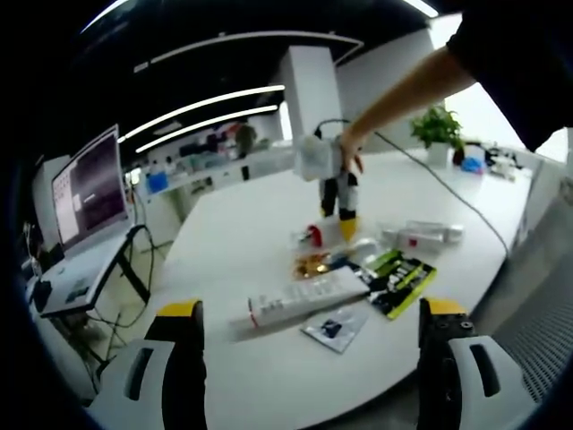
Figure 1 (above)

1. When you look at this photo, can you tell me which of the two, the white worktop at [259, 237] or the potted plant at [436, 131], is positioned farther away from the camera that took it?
potted plant
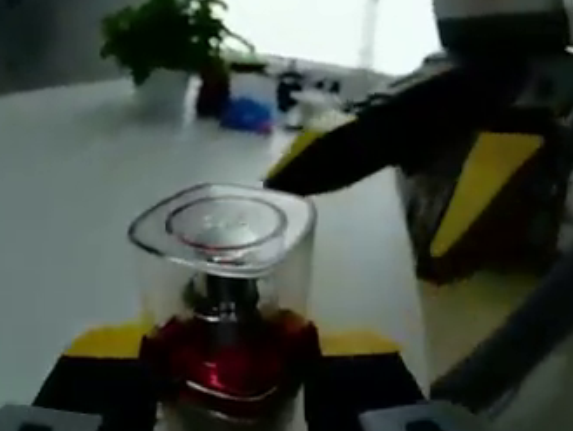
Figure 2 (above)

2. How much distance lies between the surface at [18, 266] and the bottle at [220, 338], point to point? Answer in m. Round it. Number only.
0.3
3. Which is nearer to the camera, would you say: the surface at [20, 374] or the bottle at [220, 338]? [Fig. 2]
bottle at [220, 338]
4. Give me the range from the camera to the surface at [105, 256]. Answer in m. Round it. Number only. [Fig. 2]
0.3
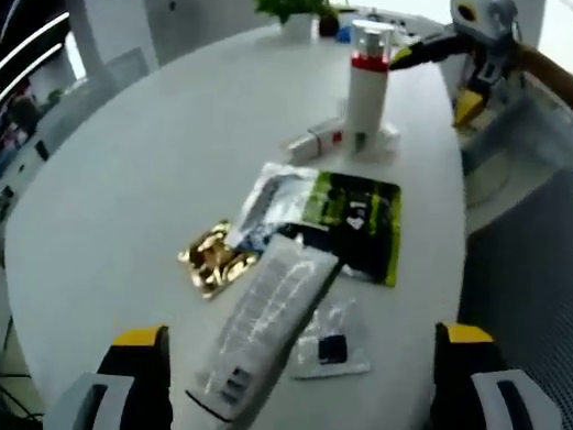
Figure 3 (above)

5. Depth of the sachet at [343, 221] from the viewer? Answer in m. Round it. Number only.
0.2
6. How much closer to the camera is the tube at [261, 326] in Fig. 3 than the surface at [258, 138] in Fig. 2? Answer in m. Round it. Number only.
0.7
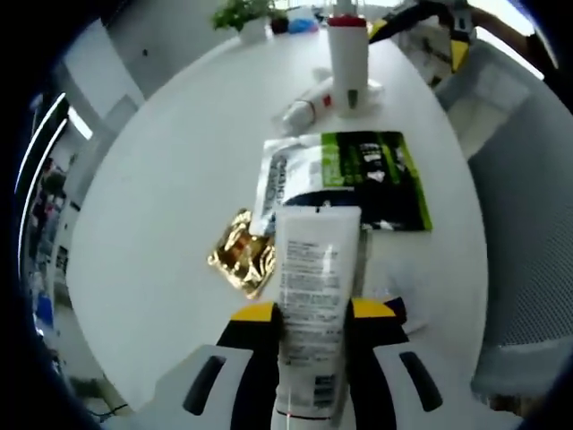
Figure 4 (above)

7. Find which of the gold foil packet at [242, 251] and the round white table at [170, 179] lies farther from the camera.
round white table
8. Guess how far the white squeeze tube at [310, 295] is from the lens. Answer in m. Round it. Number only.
0.1
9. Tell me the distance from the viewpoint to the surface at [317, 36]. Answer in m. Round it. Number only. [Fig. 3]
0.8
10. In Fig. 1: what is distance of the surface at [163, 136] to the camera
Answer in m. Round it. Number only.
3.8
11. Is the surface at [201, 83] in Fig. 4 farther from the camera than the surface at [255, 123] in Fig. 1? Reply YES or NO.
NO.
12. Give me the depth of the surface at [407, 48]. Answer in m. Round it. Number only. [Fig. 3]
0.2
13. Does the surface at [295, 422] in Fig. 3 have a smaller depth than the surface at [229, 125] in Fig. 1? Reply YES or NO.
YES.
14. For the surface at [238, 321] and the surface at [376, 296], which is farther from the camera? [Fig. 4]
surface at [376, 296]
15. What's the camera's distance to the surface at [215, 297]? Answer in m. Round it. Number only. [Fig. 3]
0.2
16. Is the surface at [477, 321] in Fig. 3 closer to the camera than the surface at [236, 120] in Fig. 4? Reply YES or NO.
YES.
